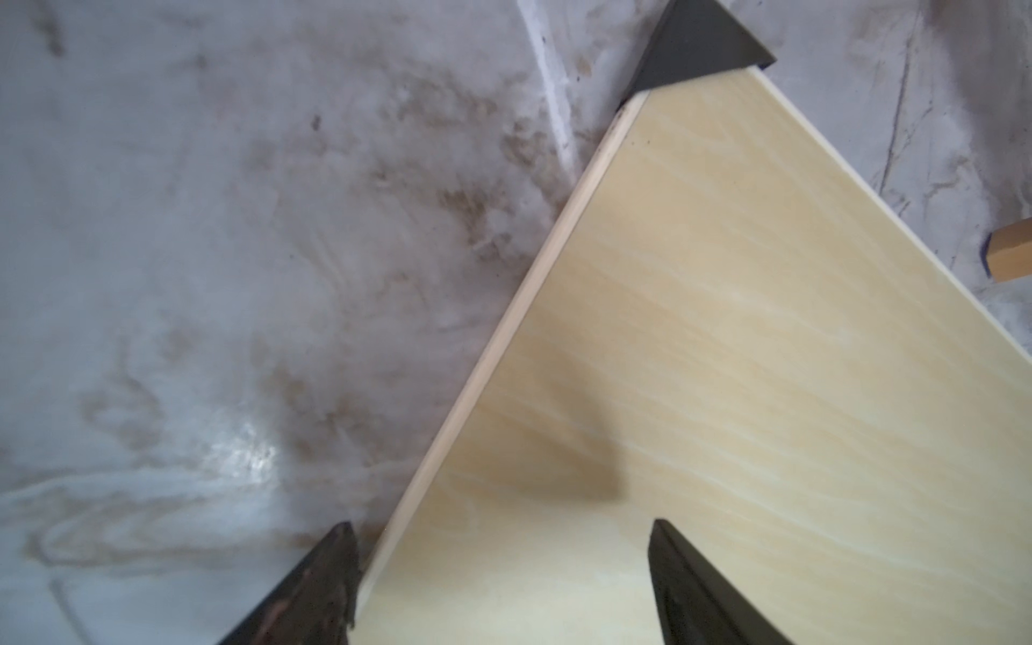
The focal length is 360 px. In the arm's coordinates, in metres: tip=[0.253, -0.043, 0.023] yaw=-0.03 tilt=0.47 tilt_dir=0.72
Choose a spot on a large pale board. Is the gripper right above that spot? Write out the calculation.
Large pale board: pixel (754, 377)
Where the gripper would land: (504, 522)
Offset right in the picture ≈ 0.084 m
Offset up in the picture ≈ 0.032 m
Picture right, in the arm's axes = (cos(yaw), sin(yaw)) = (cos(-0.03), sin(-0.03)) = (1.000, -0.030)
Picture up, in the arm's axes = (-sin(yaw), cos(yaw)) = (0.030, 1.000)
Move = offset right × picture right + offset up × picture up = 0.084 × (1.000, -0.030) + 0.032 × (0.030, 1.000) = (0.085, 0.029) m
Target = tip + move = (0.253, -0.043) + (0.085, 0.029) = (0.338, -0.014) m
Length of the move = √(0.085² + 0.029²) = 0.090 m
Lined up (within 0.02 m)? 0.090 ≥ 0.02, so no
